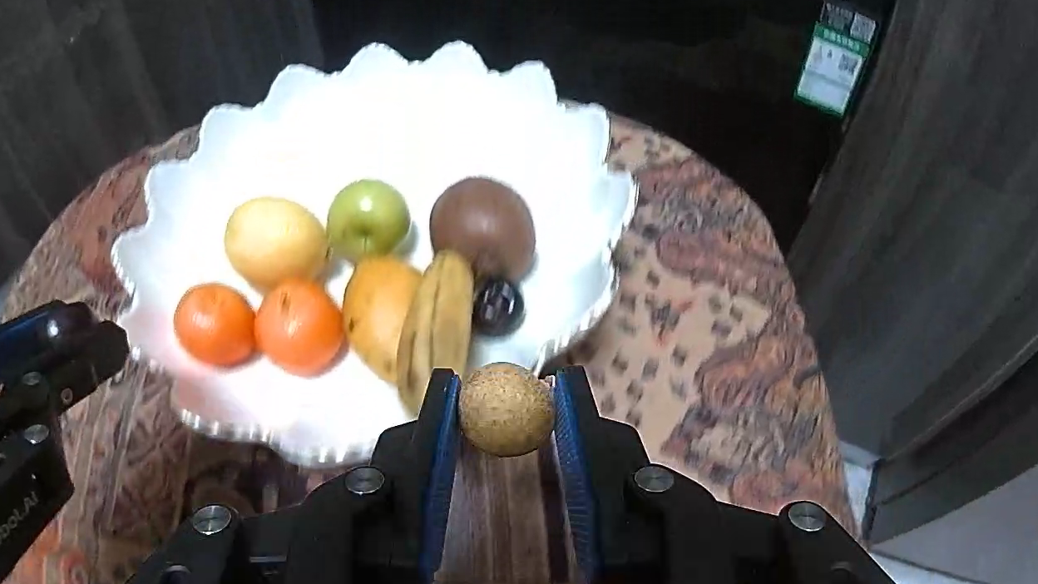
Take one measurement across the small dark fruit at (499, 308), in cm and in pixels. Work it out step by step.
Physical span ≈ 3.0 cm
Edge pixels: (499, 278), (499, 339)
Apparent span = 339 - 278 = 61 px
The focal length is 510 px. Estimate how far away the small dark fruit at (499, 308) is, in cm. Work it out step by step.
Distance = focal length * physical span / apparent span = 510 * 3.0 / 61 = 25.1 cm
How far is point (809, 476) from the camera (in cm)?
20.3
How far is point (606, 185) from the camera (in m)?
0.259
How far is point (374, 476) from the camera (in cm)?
7.6
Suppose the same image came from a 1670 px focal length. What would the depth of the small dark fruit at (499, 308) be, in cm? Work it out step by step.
Distance = focal length * physical span / apparent span = 1670 * 3.0 / 61 = 82.1 cm
